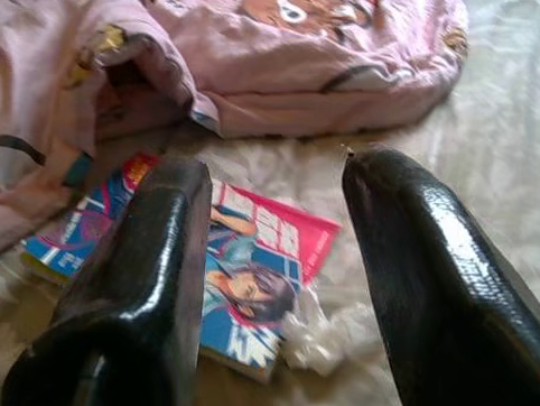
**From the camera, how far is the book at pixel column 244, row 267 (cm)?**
I'd estimate 35.0 centimeters.

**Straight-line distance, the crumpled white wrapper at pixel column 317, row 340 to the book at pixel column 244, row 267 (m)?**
Best guess: 0.081 meters.

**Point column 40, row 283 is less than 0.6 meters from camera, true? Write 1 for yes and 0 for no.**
1

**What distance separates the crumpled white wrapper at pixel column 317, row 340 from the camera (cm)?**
It's about 30.4 centimeters away.

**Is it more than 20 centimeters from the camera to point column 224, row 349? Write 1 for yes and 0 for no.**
1

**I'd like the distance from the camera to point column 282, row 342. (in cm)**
Maybe 30.4 centimeters.

